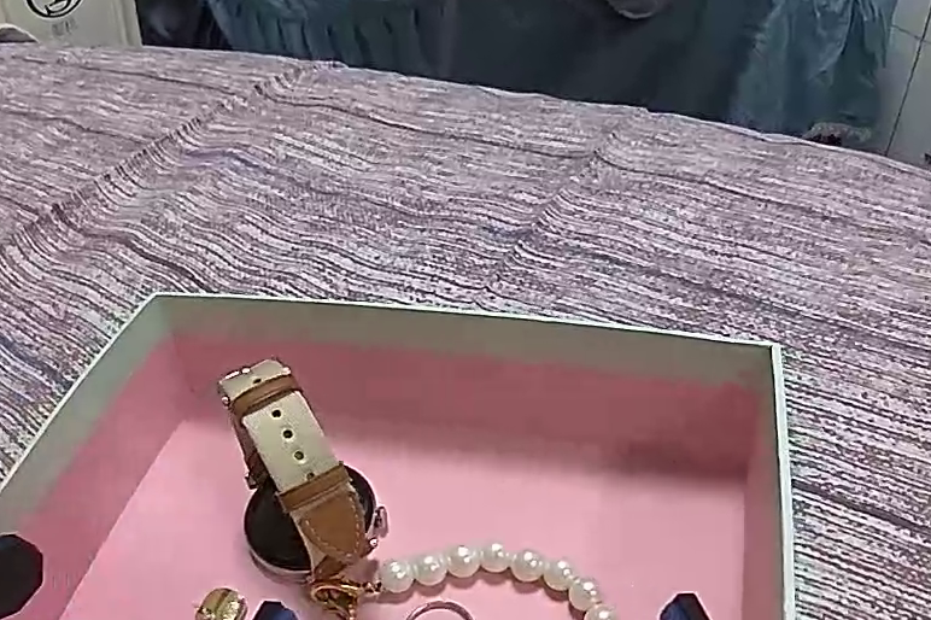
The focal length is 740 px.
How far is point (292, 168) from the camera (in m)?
0.366
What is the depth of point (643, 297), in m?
0.280
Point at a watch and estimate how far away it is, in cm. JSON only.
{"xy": [292, 463], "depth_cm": 17.1}
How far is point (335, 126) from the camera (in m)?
0.401
